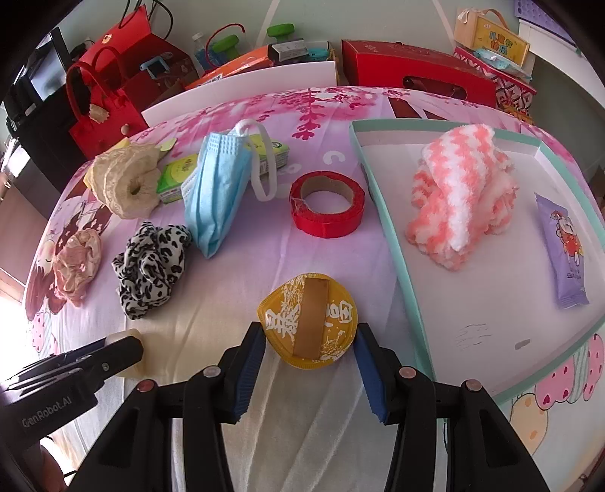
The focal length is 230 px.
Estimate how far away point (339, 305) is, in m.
0.118
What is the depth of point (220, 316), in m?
0.140
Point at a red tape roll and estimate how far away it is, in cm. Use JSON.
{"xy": [316, 224], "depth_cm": 14.8}
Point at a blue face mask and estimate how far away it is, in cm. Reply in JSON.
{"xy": [213, 192], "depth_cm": 12.5}
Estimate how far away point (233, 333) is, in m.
0.134
